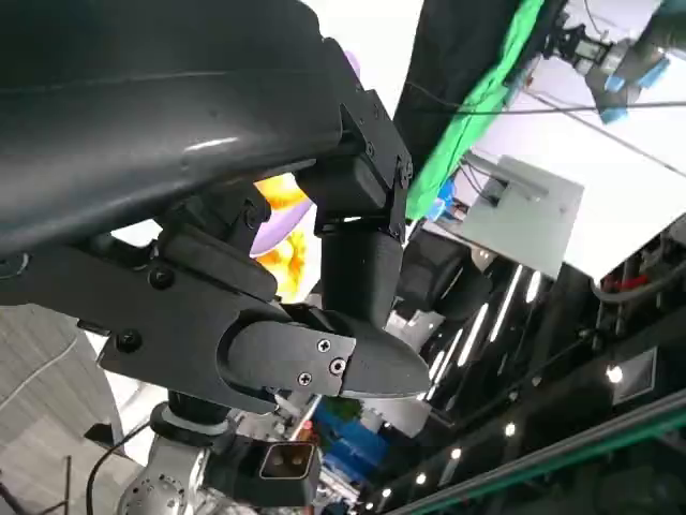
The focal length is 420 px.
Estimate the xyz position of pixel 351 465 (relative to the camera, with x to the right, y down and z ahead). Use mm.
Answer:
(28, 2462, 5010)

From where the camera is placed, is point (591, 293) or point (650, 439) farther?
point (591, 293)

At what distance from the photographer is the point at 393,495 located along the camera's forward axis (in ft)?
16.407

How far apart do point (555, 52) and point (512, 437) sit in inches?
132.63

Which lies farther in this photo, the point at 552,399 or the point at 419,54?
the point at 552,399

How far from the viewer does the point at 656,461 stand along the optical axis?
2.412 m

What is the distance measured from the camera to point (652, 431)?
2.484 metres

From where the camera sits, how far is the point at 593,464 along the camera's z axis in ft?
9.105

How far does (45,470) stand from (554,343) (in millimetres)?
3891

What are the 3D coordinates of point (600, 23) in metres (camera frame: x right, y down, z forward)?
(0.969, -0.912, 1.603)

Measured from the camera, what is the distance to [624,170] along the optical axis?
1.974 meters

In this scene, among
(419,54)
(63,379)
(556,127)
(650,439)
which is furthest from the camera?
(650,439)

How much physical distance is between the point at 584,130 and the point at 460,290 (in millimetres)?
947

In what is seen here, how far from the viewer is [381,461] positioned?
5.010 m

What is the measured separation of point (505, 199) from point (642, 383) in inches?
85.99

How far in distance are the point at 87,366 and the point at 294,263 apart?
4.827ft

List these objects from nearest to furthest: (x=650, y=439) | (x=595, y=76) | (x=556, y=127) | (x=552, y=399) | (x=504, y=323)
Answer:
(x=595, y=76)
(x=556, y=127)
(x=650, y=439)
(x=552, y=399)
(x=504, y=323)

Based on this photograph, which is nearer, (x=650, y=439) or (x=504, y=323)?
(x=650, y=439)

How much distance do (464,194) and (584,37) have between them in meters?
1.266

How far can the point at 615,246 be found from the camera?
2.264 meters

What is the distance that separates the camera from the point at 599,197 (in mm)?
2124

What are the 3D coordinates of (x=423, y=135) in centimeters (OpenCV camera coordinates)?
(17.1, -28.1, 95.8)

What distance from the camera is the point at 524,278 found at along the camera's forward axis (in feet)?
16.172
